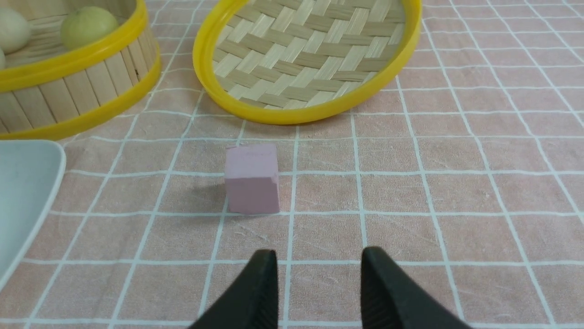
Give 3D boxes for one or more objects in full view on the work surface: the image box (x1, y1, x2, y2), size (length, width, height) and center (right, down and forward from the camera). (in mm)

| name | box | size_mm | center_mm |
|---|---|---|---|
| pink block | [224, 144, 280, 215] | [35, 34, 36] | [-26, 12, 290] |

